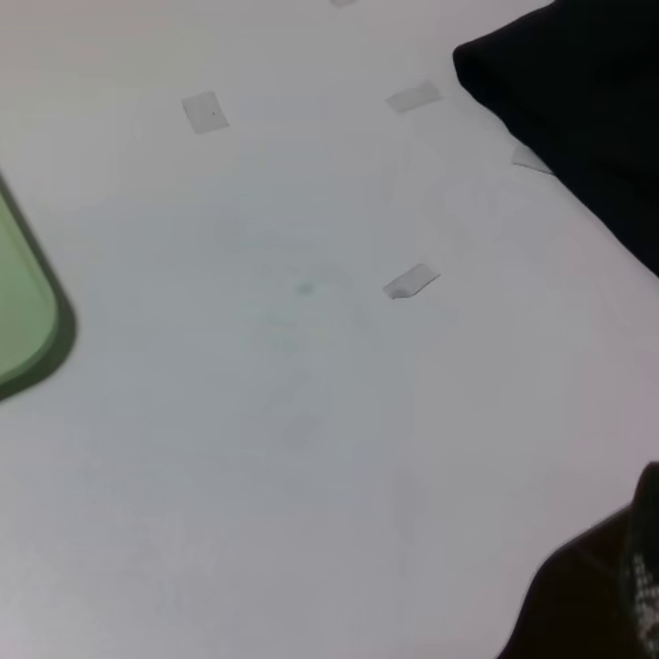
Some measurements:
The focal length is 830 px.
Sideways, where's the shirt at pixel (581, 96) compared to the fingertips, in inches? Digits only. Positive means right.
+7.1

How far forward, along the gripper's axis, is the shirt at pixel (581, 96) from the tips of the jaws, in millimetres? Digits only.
369

